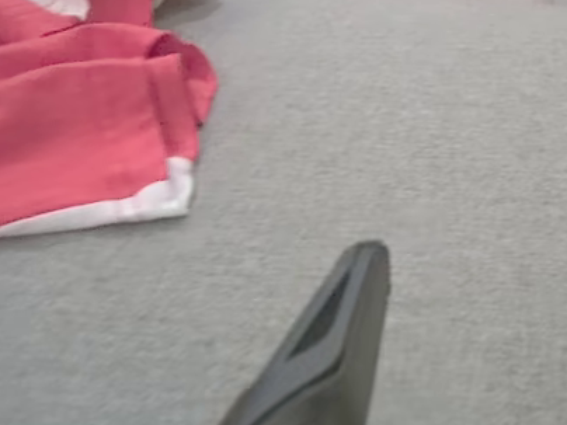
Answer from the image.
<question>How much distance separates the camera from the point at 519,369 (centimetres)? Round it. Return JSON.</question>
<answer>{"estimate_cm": 18}</answer>
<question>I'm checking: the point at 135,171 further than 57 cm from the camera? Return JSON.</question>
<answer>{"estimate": false}</answer>
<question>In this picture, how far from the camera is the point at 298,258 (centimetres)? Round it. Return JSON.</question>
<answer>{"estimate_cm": 23}</answer>
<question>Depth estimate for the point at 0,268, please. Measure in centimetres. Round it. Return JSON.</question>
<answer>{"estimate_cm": 24}</answer>
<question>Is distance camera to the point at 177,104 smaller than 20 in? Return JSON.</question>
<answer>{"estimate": true}</answer>
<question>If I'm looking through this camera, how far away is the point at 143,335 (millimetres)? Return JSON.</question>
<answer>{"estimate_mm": 212}</answer>
